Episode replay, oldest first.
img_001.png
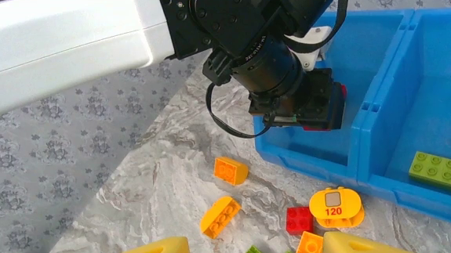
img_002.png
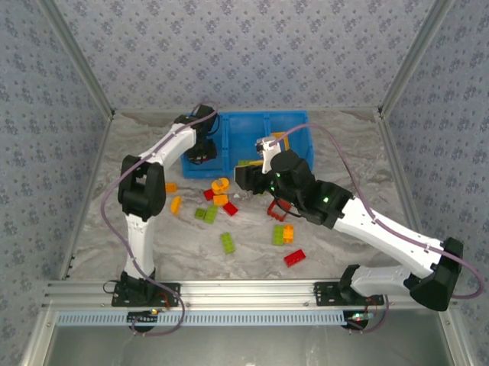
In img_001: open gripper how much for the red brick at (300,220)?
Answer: Probably around 3.5cm.
